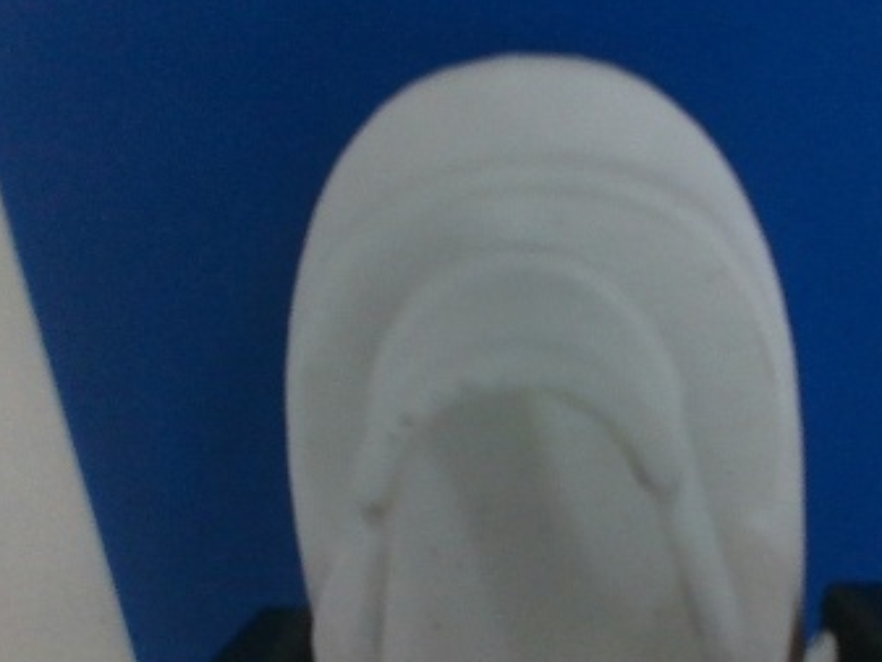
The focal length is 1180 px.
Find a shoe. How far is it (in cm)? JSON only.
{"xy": [548, 406], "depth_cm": 11.3}
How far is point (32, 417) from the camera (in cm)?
16.1
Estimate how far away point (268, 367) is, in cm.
15.6
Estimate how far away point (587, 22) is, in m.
0.134
